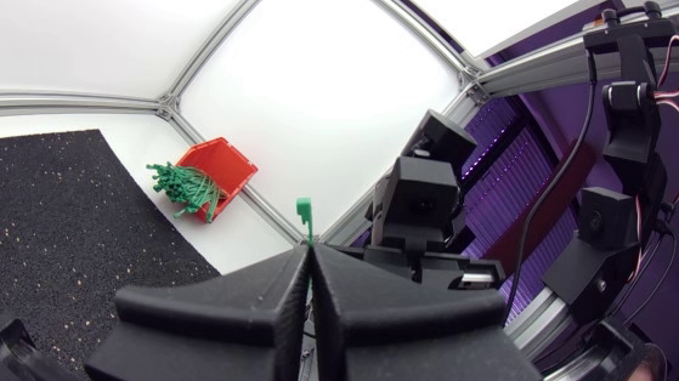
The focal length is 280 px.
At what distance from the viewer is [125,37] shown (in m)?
0.435

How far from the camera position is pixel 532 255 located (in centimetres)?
261.0

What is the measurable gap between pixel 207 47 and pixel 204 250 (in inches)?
25.48

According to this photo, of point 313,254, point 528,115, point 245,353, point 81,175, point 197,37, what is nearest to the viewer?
point 245,353

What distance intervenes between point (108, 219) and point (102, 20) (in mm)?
433

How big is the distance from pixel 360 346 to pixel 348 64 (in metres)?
0.829

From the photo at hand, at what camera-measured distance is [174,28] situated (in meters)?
0.565

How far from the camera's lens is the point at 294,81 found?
0.781 m

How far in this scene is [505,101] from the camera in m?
2.430

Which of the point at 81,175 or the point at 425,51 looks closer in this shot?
the point at 81,175

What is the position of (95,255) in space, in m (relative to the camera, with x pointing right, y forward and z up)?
(-0.345, 0.272, -0.101)

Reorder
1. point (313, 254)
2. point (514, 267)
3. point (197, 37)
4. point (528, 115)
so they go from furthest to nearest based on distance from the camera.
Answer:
point (528, 115)
point (514, 267)
point (197, 37)
point (313, 254)

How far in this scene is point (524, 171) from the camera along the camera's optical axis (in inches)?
98.02

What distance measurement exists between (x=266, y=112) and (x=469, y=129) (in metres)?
2.352

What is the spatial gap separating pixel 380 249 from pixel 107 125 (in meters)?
0.699

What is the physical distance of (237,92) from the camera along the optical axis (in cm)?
79.1

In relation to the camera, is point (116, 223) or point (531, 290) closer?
point (116, 223)

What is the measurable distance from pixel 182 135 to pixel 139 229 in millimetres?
503

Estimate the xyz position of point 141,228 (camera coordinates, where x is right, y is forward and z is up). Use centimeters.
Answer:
(-34.5, 39.1, -7.3)

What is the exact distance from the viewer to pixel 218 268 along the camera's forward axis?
50.0 centimetres

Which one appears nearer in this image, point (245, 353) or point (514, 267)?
point (245, 353)

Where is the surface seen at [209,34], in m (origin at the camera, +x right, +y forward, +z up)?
(-0.411, 0.718, 0.508)

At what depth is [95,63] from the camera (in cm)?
40.3
